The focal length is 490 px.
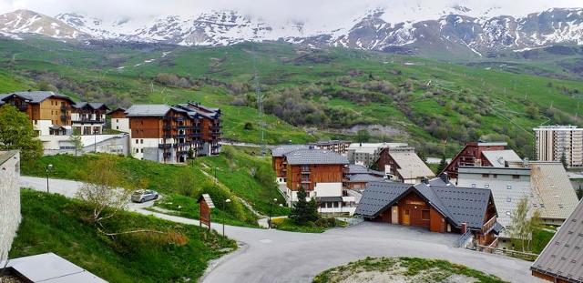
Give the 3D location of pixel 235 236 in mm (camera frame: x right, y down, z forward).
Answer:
(-3928, 6643, 34406)

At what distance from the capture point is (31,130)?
4156 centimetres

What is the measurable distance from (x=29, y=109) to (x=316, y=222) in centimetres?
5921

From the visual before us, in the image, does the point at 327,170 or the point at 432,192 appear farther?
the point at 327,170

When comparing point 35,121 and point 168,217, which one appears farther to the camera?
point 35,121

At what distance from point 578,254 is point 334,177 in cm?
5326

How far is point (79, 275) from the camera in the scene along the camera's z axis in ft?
46.6

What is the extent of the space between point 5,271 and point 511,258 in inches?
1022

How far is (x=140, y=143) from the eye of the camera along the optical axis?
7894 cm

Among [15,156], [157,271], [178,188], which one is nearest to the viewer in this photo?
[15,156]

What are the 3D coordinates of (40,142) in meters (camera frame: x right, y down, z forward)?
(-22.12, 0.08, 43.25)

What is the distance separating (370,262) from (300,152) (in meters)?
47.0

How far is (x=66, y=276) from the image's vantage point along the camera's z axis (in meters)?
14.1

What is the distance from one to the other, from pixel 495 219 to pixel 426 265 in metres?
20.8

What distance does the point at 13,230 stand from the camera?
18703mm

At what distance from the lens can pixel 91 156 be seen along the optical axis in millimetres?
52844

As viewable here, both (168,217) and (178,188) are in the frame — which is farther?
(178,188)

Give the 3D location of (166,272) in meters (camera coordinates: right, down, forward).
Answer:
(-6.18, 6.47, 24.20)

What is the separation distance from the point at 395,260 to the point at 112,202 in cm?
1532

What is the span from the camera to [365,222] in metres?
40.3

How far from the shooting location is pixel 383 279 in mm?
22953

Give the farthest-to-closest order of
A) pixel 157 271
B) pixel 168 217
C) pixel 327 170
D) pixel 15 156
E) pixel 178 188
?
pixel 327 170
pixel 178 188
pixel 168 217
pixel 157 271
pixel 15 156

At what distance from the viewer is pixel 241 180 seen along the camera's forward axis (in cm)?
7188
